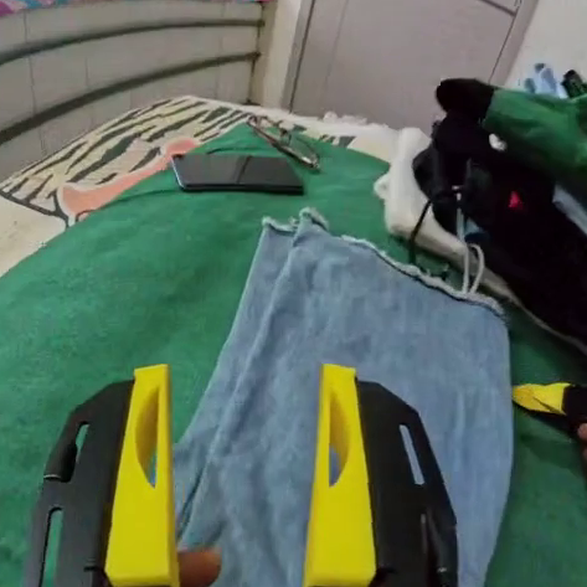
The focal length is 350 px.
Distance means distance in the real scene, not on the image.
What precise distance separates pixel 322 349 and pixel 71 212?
33.7cm

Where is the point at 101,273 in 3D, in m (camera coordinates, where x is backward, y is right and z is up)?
(-0.282, -0.167, 0.024)

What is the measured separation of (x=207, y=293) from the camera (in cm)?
30.5

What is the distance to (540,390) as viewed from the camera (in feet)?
1.049

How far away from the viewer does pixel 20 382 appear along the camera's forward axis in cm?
19.3

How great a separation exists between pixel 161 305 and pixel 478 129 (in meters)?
0.415

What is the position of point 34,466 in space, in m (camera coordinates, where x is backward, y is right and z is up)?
(-0.163, -0.165, -0.102)

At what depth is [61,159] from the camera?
46.3cm

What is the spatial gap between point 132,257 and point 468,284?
0.384 metres

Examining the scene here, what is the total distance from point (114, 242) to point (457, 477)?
14.26 inches

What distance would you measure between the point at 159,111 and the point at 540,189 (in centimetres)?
68.0

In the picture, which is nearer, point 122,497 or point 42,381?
point 122,497

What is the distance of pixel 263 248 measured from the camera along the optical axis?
34.5cm

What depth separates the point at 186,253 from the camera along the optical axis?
0.329 meters

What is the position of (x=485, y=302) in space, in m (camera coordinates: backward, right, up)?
(-0.388, 0.227, -0.001)

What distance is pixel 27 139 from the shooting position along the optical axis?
821 millimetres

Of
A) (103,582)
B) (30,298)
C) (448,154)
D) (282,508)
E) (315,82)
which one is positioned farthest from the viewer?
(315,82)

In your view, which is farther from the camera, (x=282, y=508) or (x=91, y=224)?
(x=91, y=224)

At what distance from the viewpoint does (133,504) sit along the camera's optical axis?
0.062m

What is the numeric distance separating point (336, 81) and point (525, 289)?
6.639 feet

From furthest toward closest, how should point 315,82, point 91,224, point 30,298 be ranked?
point 315,82
point 91,224
point 30,298

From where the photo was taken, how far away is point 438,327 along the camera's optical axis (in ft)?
1.100

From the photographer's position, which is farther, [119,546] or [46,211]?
[46,211]
